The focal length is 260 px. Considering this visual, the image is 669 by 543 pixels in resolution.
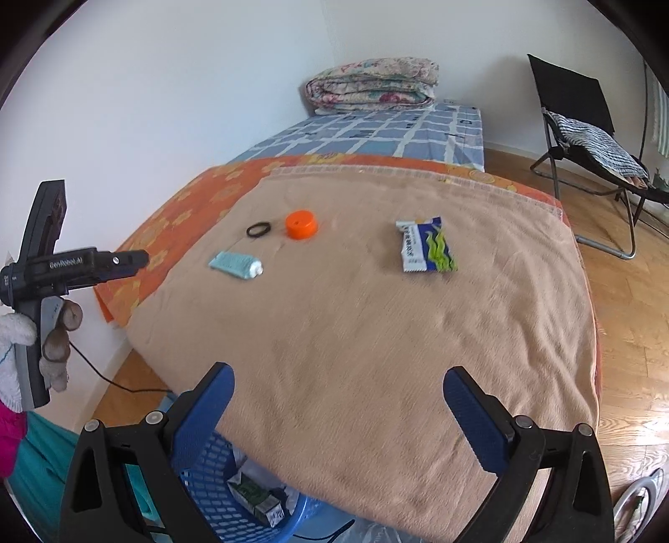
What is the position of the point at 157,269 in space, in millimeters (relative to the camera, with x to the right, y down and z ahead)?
(-378, -43, 448)

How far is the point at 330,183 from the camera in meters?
0.474

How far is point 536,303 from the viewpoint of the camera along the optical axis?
23.5 cm

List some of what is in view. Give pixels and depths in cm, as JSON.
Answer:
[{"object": "blue-white snack wrapper", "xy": [425, 245], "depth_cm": 30.2}, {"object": "tan blanket", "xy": [356, 334], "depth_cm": 25.9}, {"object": "green carton", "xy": [255, 499], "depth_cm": 31.8}, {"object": "folded quilt", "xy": [372, 86], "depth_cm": 103.6}, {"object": "light blue squeezed tube", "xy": [235, 264], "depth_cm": 35.5}, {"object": "blue plastic basket", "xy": [218, 493], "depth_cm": 32.5}]

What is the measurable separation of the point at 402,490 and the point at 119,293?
64.4cm

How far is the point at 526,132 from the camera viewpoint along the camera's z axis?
1080 millimetres

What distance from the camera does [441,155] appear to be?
59.5 centimetres

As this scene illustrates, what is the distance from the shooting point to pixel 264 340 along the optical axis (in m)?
0.276

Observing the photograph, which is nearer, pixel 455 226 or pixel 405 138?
pixel 455 226

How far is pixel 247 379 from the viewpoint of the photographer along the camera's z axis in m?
0.250

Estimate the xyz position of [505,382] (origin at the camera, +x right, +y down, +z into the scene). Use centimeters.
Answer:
(16.1, 8.8, 19.4)

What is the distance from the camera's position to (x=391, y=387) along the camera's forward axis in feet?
0.718

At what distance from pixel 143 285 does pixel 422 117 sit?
122.5cm

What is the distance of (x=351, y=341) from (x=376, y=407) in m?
0.071

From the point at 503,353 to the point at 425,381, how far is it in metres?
0.088

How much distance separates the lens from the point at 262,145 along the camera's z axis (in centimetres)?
99.4

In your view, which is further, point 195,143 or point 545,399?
point 195,143

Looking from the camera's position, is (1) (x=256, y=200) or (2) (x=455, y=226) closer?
(2) (x=455, y=226)
